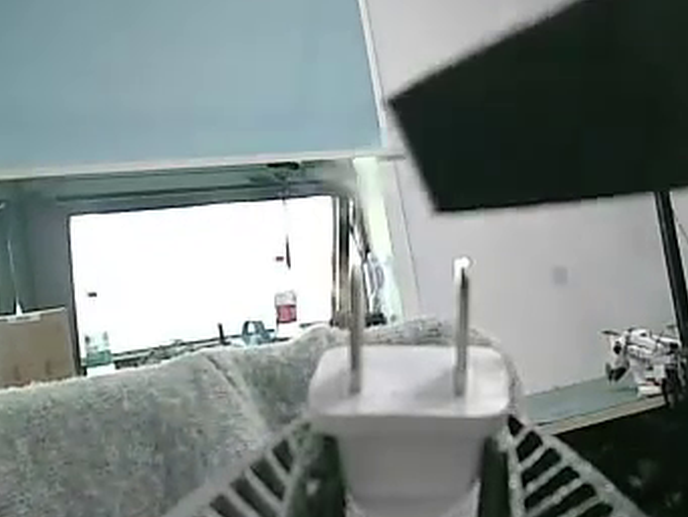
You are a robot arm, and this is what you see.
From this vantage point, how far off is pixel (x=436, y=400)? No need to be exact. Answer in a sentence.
From where the picture was taken, pixel (x=436, y=400) is about 119 mm away.
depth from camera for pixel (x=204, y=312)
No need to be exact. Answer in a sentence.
From the look of it, pixel (x=204, y=312) is 1871 mm from the camera.
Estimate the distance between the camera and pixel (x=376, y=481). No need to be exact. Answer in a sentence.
Pixel (x=376, y=481) appears at a camera distance of 122 mm.
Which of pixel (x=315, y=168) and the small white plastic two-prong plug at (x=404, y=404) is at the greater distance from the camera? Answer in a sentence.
Of pixel (x=315, y=168) and the small white plastic two-prong plug at (x=404, y=404), the one sitting further away is pixel (x=315, y=168).
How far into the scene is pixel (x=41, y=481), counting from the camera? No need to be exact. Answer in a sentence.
The picture puts pixel (x=41, y=481) at a depth of 348 mm.
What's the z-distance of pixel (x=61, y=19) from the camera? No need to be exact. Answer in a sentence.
Pixel (x=61, y=19) has a depth from the camera of 1672 mm.
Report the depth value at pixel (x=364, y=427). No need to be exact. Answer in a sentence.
The z-distance from the camera to pixel (x=364, y=427) is 119 mm.
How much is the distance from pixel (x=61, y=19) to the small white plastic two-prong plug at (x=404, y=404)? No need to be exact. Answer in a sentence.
Measured in 3D, the distance from pixel (x=61, y=19) to the small white plastic two-prong plug at (x=404, y=404) is 1695 mm.
